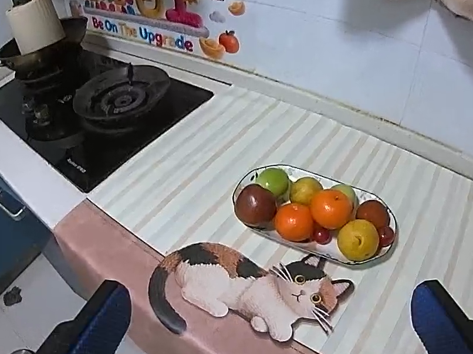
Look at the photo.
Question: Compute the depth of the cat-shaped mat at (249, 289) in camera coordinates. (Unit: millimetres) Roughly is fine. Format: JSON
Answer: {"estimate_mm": 516}

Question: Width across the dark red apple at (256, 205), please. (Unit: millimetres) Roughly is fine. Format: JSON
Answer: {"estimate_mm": 63}

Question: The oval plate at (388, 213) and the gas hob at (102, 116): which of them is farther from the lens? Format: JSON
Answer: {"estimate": "gas hob"}

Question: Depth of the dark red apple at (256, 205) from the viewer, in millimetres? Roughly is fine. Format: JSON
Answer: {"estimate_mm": 532}

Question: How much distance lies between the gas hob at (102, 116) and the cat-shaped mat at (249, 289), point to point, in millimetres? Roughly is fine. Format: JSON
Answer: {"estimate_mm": 527}

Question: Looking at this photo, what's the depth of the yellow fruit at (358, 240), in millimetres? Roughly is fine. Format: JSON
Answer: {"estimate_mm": 500}

